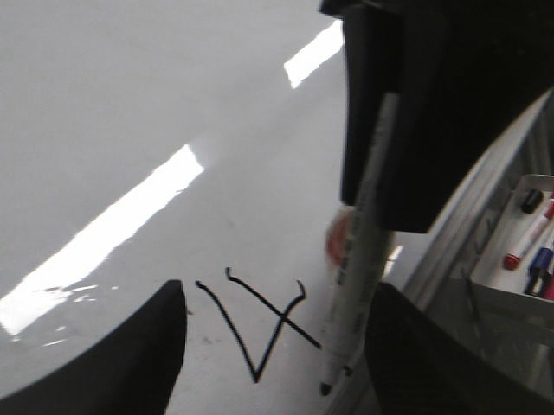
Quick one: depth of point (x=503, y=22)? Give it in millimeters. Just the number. 109
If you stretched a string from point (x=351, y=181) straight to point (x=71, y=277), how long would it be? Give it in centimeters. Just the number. 17
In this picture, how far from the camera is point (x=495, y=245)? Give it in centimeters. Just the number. 49
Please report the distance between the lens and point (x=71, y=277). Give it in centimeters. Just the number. 23
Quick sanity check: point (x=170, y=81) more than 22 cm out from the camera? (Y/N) Y
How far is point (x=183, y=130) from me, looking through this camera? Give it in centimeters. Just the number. 30
